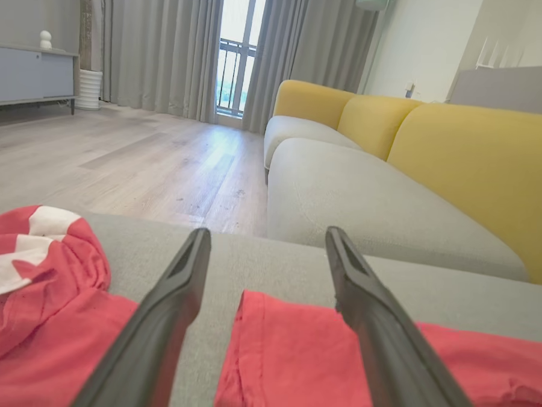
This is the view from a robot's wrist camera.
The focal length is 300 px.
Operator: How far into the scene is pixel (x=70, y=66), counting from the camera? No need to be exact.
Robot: 236 centimetres, roughly.
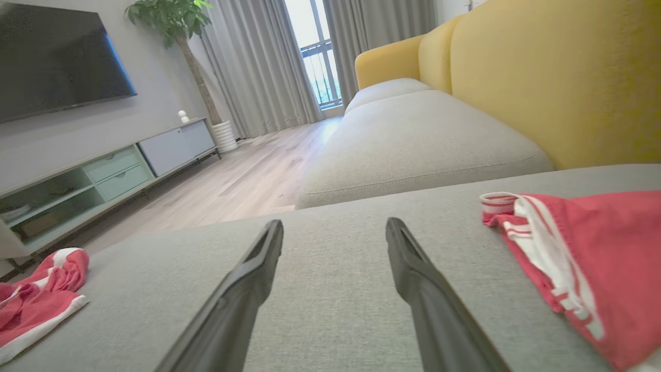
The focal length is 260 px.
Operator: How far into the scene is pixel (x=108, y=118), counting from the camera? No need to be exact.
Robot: 218 centimetres, roughly.
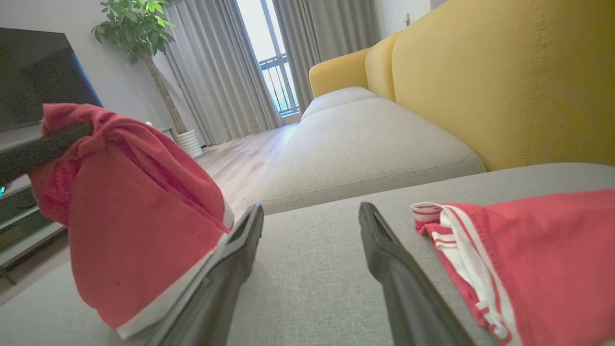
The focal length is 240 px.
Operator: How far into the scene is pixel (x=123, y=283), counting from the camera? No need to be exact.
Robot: 20 centimetres, roughly.
